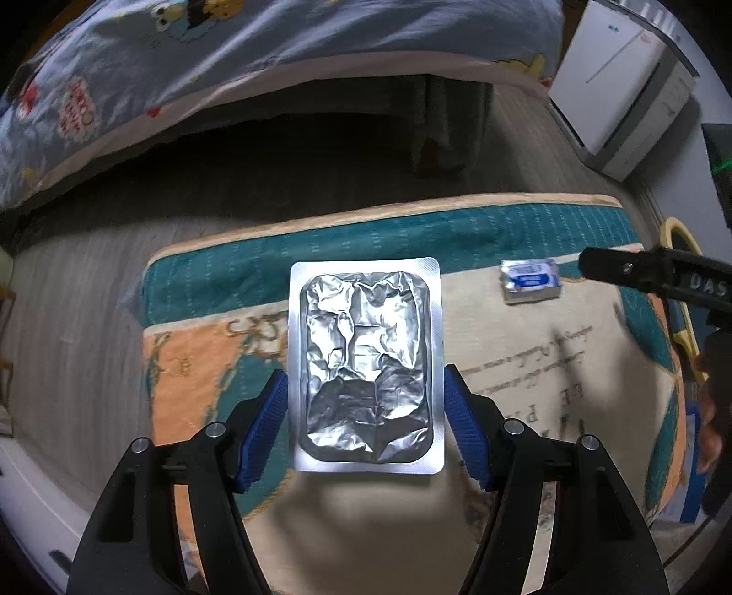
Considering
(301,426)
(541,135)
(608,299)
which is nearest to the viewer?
(301,426)

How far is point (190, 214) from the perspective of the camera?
468 mm

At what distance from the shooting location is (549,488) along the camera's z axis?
0.137 m

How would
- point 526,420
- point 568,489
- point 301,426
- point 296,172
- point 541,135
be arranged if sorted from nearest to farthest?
1. point 568,489
2. point 301,426
3. point 526,420
4. point 296,172
5. point 541,135

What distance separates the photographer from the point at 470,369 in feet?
0.549

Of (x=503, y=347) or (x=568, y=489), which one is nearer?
(x=568, y=489)

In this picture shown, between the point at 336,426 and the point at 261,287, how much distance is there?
0.342 feet

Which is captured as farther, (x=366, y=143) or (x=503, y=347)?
(x=366, y=143)

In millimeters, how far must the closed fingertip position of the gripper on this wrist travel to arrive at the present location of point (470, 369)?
76

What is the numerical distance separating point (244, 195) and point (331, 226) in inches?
15.73

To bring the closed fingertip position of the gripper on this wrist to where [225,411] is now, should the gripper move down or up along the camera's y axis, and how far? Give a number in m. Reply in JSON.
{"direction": "down", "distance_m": 0.033}

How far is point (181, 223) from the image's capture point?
460mm

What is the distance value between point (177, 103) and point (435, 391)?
47.4 centimetres

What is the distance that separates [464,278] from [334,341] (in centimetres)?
11.4

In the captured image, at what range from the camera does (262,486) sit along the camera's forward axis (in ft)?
0.442

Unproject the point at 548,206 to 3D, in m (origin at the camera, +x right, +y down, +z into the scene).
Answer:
(0.170, -0.090, 0.212)

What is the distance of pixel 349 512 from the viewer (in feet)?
0.437

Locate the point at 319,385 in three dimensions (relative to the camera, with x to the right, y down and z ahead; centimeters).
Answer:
(-1.9, 3.4, 11.2)

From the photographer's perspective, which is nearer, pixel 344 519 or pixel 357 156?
pixel 344 519

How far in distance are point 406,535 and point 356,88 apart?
19.04 inches

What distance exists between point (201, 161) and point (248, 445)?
68.3 cm

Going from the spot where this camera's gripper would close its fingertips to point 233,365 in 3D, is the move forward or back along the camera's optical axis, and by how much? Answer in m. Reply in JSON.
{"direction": "forward", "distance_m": 0.029}

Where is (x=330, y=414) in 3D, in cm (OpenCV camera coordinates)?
(-1.5, 4.6, 10.9)

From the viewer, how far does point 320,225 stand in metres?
0.185

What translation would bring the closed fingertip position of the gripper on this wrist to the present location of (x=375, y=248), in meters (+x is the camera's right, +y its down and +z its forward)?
(0.006, -0.070, 0.049)

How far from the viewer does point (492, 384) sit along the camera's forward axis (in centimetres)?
16.4

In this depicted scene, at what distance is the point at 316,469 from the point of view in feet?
0.341
